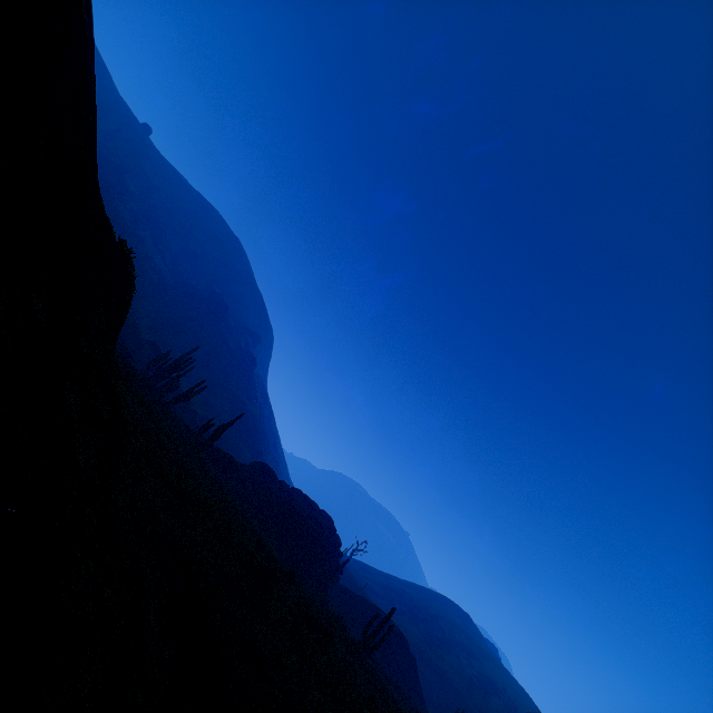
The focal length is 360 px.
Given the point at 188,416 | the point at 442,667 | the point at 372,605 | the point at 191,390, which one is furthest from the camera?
the point at 442,667

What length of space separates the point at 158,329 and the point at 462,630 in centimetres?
8590

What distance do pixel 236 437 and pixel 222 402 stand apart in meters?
6.90

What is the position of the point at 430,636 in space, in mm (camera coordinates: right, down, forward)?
(13443, 50840, 64688)

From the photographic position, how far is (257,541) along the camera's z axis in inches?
698

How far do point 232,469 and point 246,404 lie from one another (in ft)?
136

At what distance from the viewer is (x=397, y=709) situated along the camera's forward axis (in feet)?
51.9

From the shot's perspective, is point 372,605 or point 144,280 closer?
point 372,605

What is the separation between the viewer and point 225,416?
63562 millimetres

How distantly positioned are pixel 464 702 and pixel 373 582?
89.2 feet

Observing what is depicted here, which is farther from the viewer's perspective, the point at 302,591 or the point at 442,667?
the point at 442,667

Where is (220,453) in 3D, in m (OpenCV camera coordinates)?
(-11.81, 8.43, 30.84)

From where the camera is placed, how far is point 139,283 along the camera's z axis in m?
62.1

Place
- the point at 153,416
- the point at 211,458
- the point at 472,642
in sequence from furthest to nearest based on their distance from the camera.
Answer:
the point at 472,642 → the point at 211,458 → the point at 153,416

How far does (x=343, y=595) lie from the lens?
3994 centimetres

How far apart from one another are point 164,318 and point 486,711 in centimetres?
8287

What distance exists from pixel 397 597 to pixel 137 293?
76.8m

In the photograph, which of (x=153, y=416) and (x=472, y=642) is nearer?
(x=153, y=416)

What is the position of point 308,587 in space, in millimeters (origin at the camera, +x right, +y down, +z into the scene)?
(-3161, 15076, 23250)

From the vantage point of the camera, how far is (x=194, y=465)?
17562 mm

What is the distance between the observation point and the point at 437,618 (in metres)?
71.7

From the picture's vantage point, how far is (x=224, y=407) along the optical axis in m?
64.4

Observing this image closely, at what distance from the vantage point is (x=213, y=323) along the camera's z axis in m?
75.2
